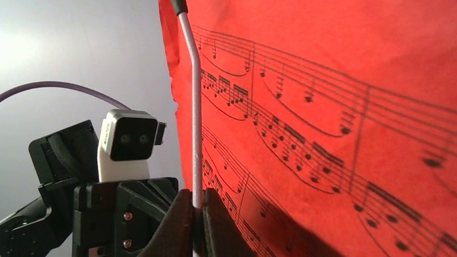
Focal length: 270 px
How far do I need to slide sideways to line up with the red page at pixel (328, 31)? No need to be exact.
1 inch right.

